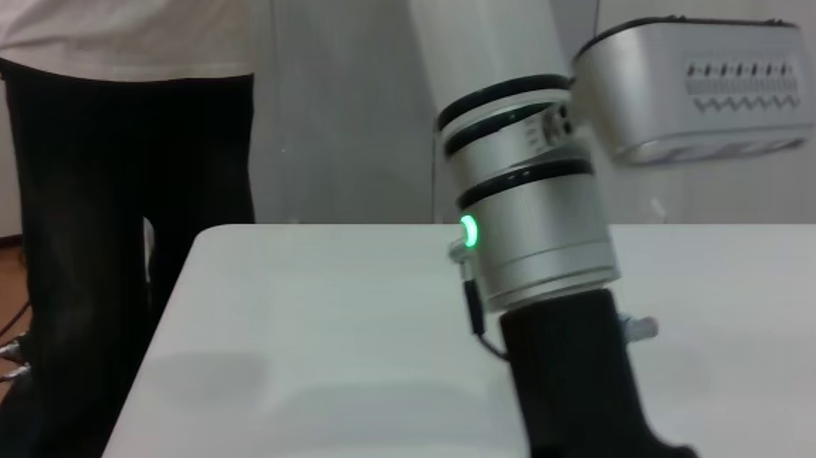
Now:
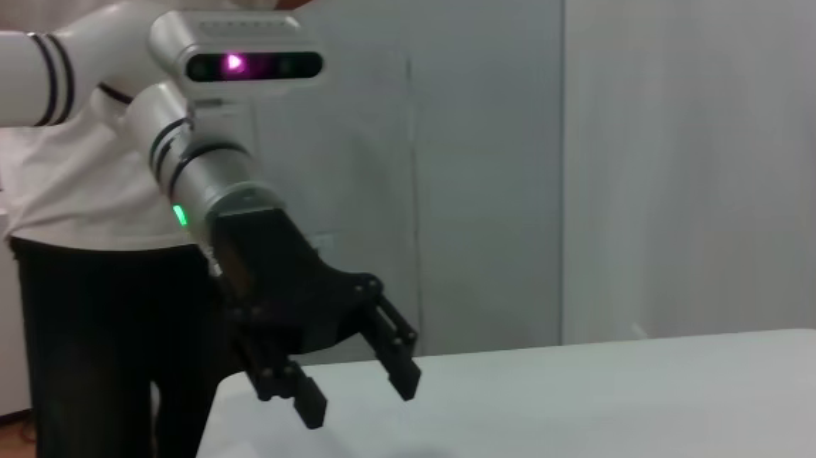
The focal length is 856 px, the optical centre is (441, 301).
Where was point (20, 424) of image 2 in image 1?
[17, 249]
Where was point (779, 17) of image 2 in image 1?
out of view
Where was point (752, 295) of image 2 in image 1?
[790, 186]
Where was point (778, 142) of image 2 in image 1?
out of view
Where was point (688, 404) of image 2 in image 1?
[710, 310]
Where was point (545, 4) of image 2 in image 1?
out of view
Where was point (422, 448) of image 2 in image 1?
[411, 335]
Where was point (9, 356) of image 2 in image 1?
[7, 178]
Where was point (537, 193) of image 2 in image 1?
[569, 51]
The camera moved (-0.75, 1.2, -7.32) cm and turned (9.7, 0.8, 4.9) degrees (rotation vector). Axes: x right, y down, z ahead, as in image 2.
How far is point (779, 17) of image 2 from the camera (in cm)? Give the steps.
Match in image 1: out of view, so can't triangulate
Estimated depth ≈ 106.5 cm
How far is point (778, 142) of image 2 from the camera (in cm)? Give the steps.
Match in image 1: out of view, so can't triangulate
Estimated depth ≈ 109.9 cm
